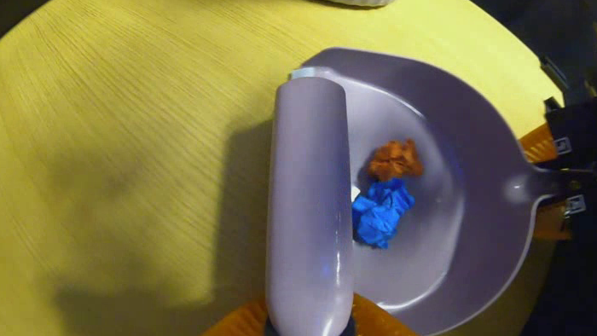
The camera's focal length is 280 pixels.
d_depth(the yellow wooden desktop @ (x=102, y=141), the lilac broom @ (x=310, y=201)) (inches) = 1.0
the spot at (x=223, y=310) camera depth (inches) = 5.2
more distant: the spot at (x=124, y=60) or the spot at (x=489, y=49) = spot at (x=489, y=49)
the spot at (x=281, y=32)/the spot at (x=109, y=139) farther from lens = spot at (x=281, y=32)
